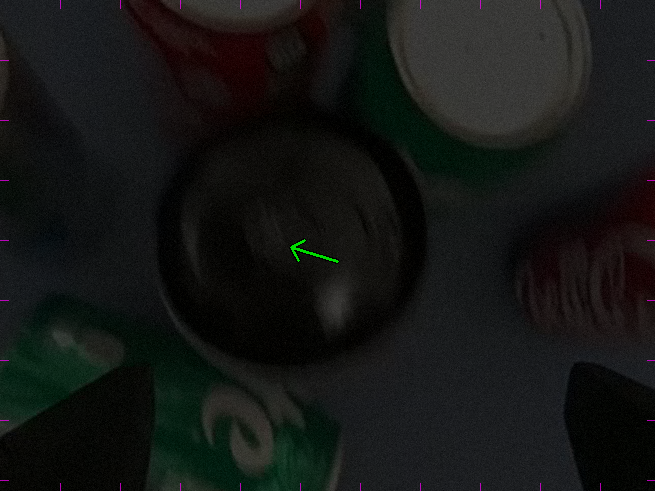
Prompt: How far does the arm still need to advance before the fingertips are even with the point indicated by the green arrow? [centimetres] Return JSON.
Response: {"result_cm": 2.1}

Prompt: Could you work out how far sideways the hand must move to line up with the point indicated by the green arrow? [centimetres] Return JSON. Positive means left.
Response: {"left_cm": 1.2}

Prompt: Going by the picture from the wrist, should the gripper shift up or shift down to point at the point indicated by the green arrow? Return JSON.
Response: {"result": "up"}

